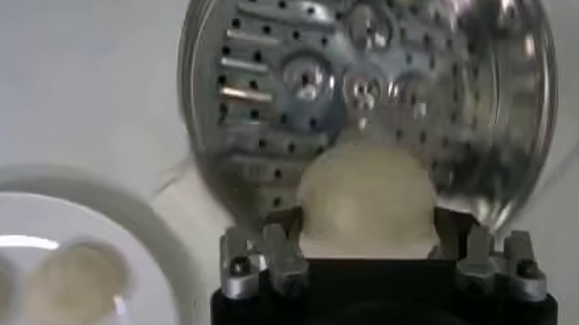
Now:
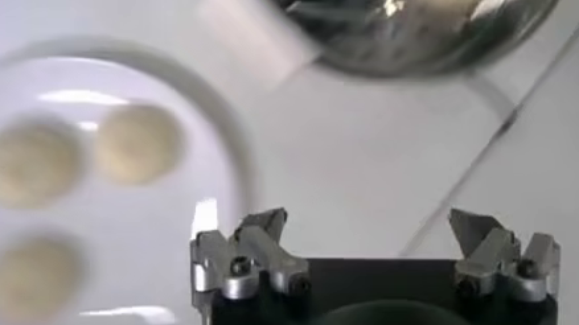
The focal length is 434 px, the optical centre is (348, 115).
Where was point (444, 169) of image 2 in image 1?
hidden
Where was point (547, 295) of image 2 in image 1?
on the gripper
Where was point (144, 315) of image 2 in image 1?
out of view
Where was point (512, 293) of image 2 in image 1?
on the gripper
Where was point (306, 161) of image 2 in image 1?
hidden
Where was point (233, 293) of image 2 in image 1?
on the gripper
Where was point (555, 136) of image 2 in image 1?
hidden
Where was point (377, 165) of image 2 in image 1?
hidden
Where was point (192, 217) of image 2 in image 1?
out of view
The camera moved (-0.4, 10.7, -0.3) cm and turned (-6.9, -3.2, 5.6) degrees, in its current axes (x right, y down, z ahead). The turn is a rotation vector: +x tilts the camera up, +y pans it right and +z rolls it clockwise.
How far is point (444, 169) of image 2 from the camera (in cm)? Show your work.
Match in image 1: hidden, so can't triangulate
Estimated depth ≈ 57.1 cm
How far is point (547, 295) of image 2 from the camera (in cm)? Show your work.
Match in image 1: it moves with the camera, so can't triangulate
Estimated depth ≈ 15.2 cm
